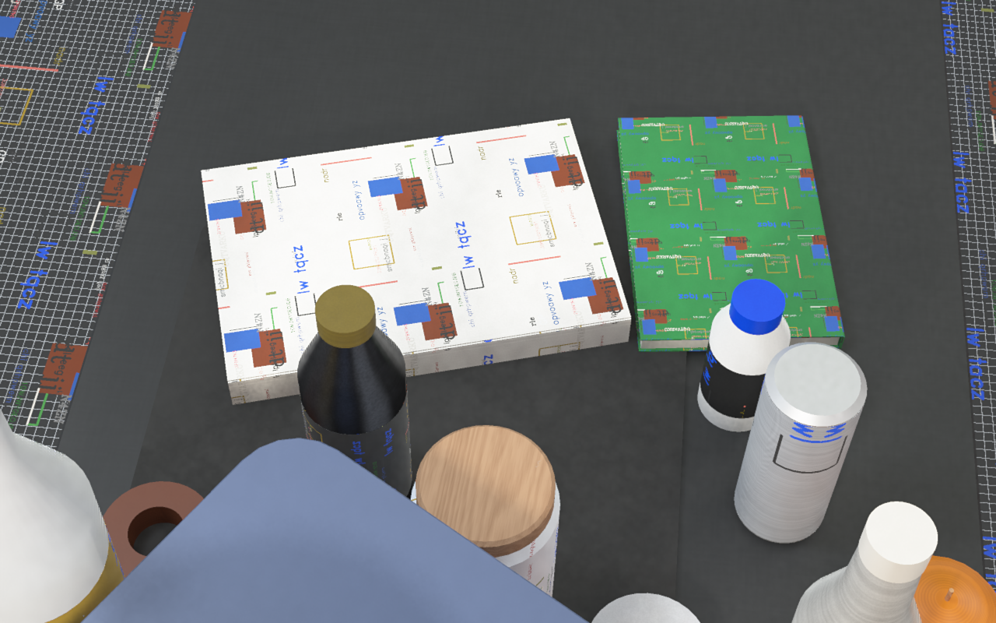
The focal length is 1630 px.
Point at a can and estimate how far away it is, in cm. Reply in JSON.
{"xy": [798, 441], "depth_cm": 85.2}
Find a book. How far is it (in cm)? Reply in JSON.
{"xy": [422, 248], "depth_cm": 103.3}
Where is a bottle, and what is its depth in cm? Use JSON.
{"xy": [741, 353], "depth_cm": 92.9}
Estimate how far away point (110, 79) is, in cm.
238.1
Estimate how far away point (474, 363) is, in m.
1.008
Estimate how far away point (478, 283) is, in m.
1.017
